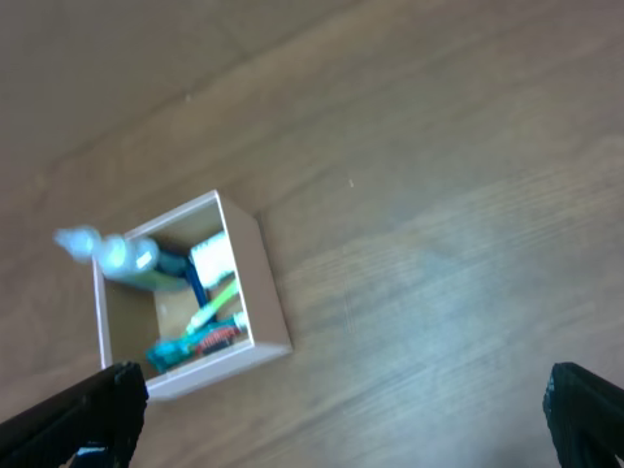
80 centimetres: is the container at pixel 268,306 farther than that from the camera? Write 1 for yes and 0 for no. 0
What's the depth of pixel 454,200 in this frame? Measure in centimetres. Roughly 49.9 centimetres.
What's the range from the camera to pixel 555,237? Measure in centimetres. Roughly 44.5 centimetres.
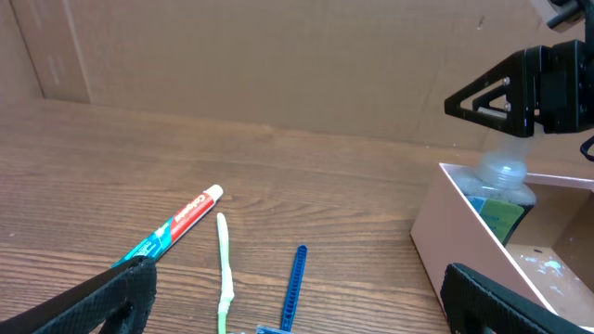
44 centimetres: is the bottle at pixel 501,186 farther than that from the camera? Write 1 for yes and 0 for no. 0
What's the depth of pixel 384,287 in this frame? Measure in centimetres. Roughly 30.1 centimetres.
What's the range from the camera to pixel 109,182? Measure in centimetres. Roughly 40.0 centimetres.
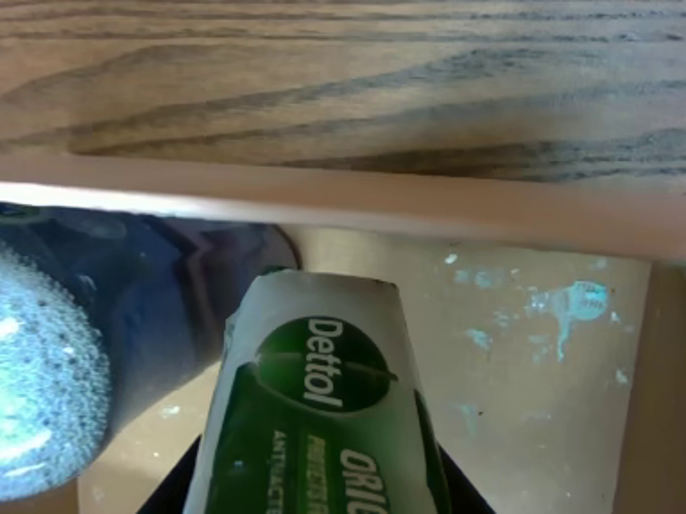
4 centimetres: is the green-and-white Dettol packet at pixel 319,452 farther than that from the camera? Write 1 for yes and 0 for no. 1
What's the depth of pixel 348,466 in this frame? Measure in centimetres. Roughly 6.6 centimetres.
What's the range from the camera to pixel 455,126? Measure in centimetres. Roughly 16.2 centimetres.
